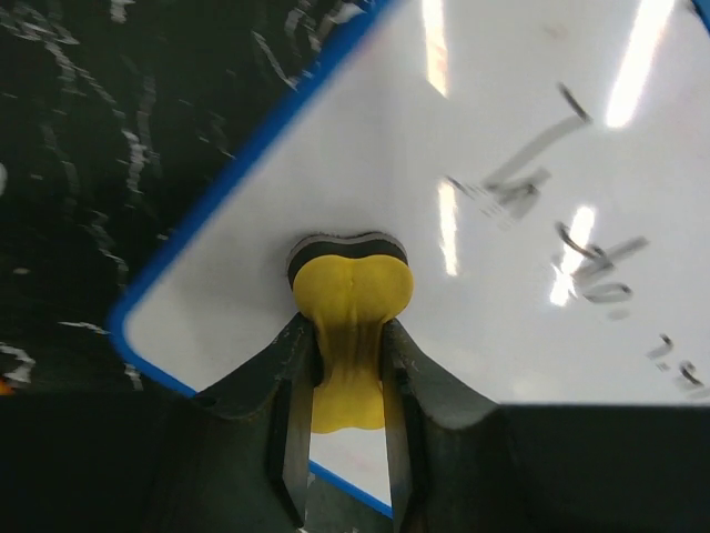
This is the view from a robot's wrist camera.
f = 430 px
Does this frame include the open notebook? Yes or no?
no
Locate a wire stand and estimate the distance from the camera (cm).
I can't answer that: there isn't a wire stand in the photo.
From the camera, how far is the spot at (651,232)? No need to be exact. Tell me briefly.
Around 16 cm.
